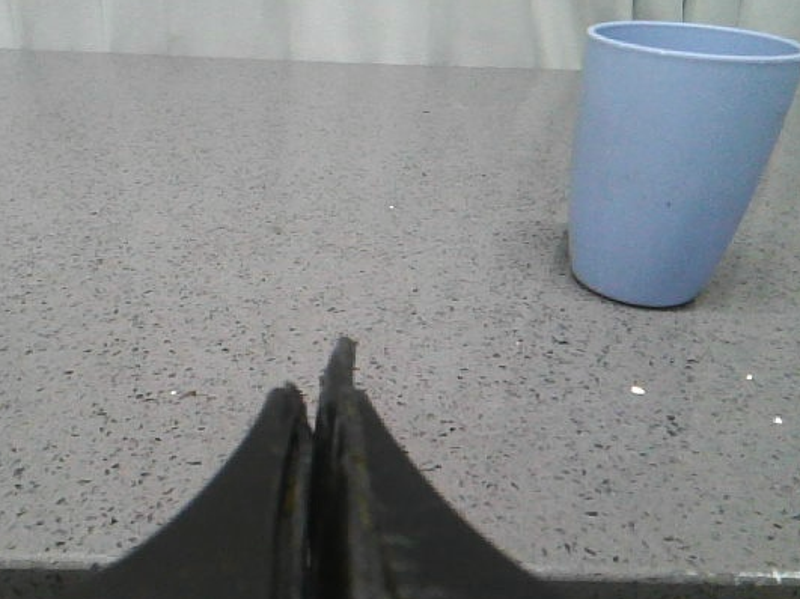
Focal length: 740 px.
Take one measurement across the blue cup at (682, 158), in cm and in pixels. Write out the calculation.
Real size ≈ 12.1 cm
Edge pixels: (664, 307), (699, 24)
Apparent size = √((699 − 664)² + (307 − 24)²) = 285 px
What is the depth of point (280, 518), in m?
0.081
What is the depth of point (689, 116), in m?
0.264
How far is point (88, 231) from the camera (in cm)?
36.4
